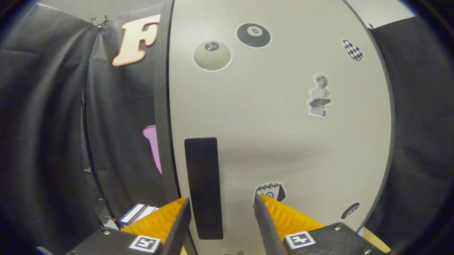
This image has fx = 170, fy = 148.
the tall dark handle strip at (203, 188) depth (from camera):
15.7 cm
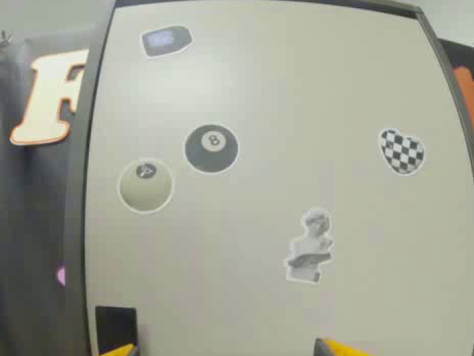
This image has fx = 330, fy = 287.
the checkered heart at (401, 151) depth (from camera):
25.2 cm
